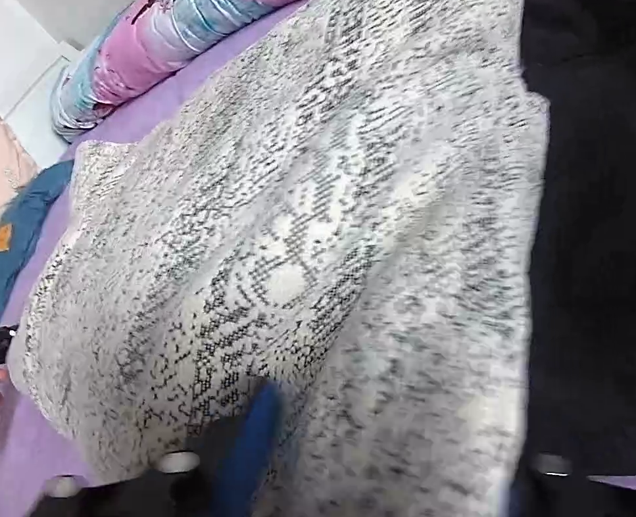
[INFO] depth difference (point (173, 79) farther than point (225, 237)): 73.4 cm
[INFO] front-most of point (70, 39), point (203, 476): Point (203, 476)
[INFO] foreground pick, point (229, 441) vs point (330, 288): Point (229, 441)
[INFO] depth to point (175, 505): 6.1 cm
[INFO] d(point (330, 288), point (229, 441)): 4.8 cm
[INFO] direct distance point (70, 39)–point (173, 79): 93.4 cm
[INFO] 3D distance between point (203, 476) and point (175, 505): 1.1 cm
